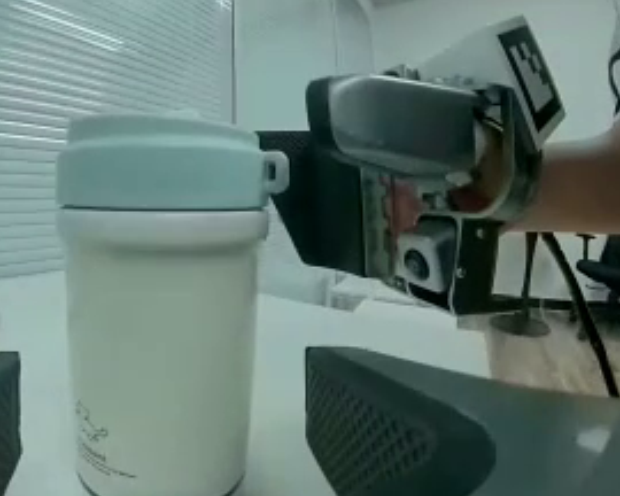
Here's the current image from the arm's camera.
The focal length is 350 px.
> What's the range from the camera to the bottle @ (x=150, y=363)? Use a full sentence. Write NOT_FOUND for anything that's not in the picture.
The distance from the camera to the bottle @ (x=150, y=363) comes out to 112 millimetres.
